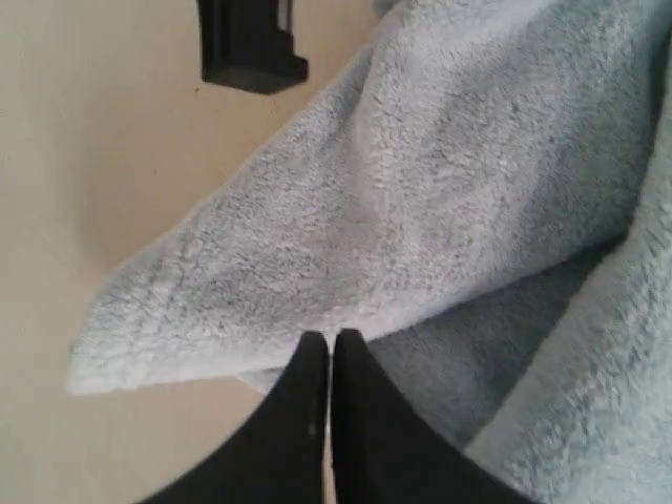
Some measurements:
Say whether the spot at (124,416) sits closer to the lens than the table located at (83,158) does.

yep

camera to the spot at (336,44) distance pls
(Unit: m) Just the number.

0.208

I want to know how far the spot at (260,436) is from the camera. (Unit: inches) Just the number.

2.9

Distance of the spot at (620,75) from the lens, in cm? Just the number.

15.3

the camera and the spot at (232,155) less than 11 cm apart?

nope

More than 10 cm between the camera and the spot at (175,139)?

yep

